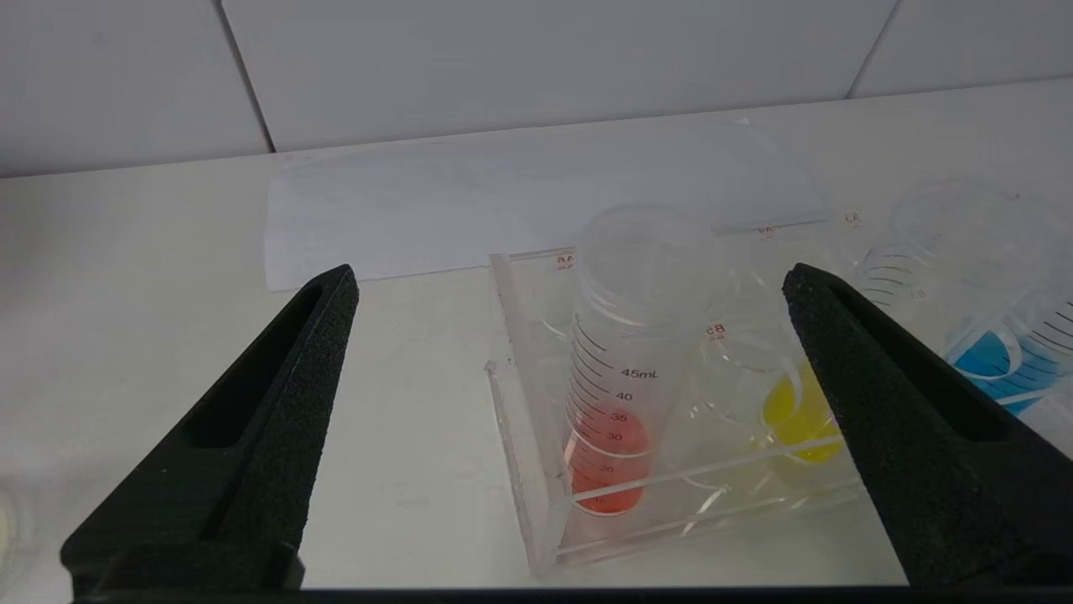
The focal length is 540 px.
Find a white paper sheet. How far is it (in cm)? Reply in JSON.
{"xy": [412, 208], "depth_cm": 29.3}
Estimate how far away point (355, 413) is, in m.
0.219
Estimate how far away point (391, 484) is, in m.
0.202
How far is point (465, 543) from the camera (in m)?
0.190
